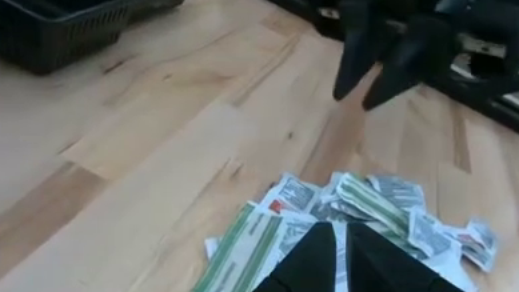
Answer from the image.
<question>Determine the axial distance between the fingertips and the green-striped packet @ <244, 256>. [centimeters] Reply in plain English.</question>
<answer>In the gripper's forward direction, the gap from the tips to the green-striped packet @ <244, 256> measures 11.7 centimeters.</answer>
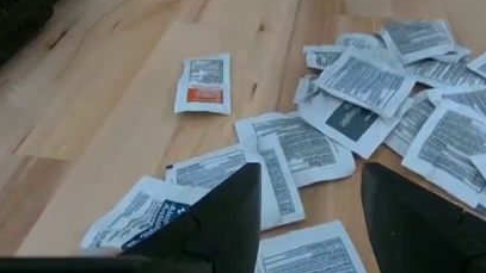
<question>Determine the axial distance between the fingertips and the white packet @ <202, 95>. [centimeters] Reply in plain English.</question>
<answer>In the gripper's forward direction, the gap from the tips to the white packet @ <202, 95> measures 12.9 centimeters.</answer>
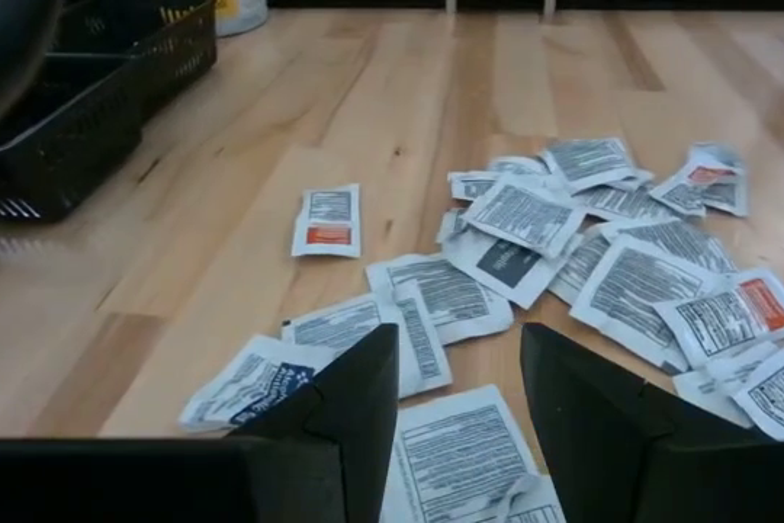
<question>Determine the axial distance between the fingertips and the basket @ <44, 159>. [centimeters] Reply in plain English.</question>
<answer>In the gripper's forward direction, the gap from the tips to the basket @ <44, 159> measures 13.4 centimeters.</answer>
